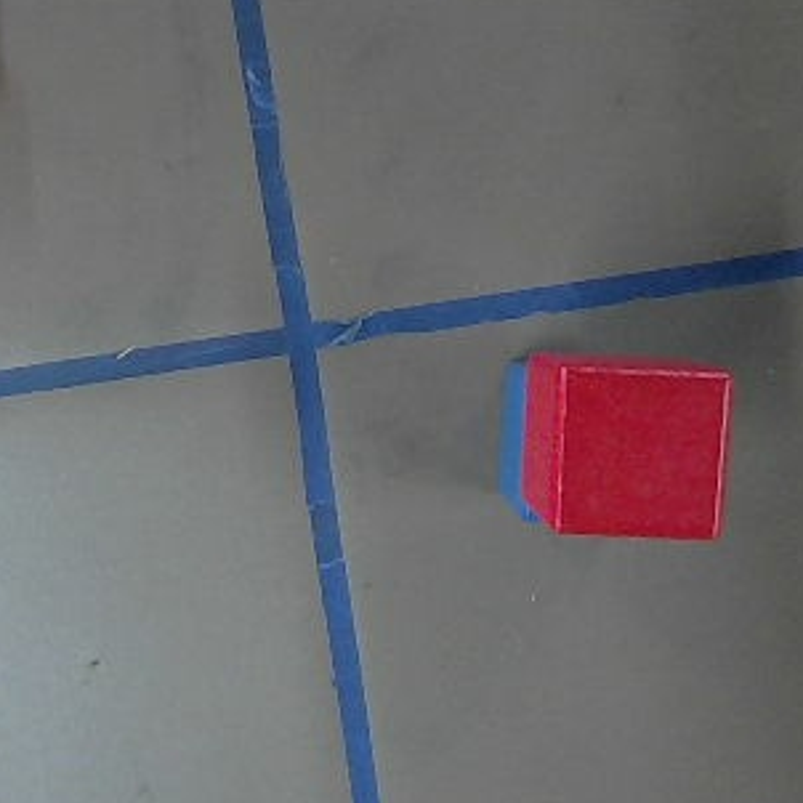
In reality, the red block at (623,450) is 6 centimeters wide.
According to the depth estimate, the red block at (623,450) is 36 centimeters from the camera.
